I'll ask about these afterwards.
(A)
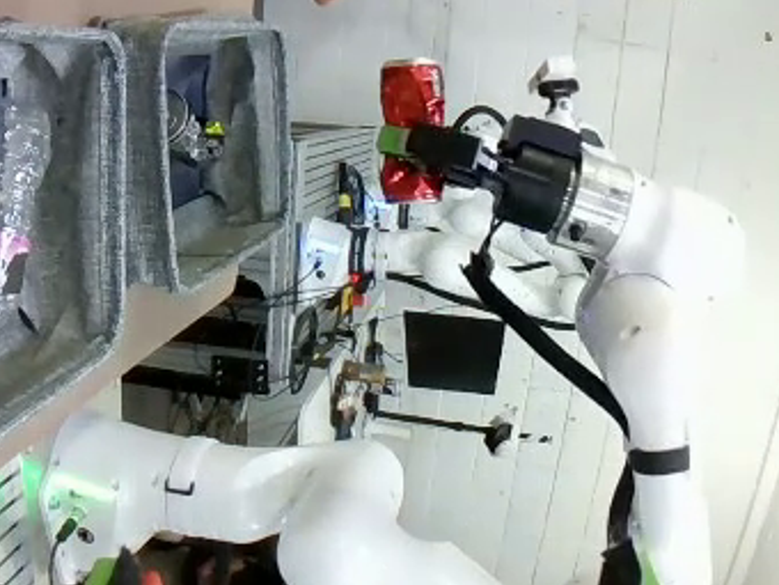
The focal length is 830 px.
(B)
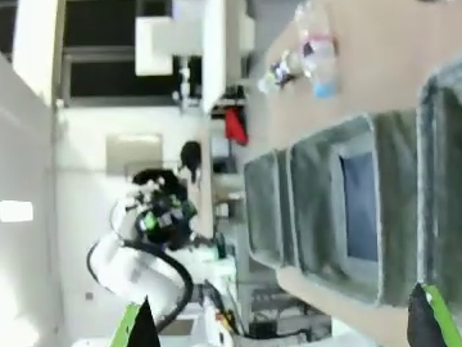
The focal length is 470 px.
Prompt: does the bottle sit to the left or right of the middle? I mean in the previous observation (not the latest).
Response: left

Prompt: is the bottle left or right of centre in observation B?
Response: right

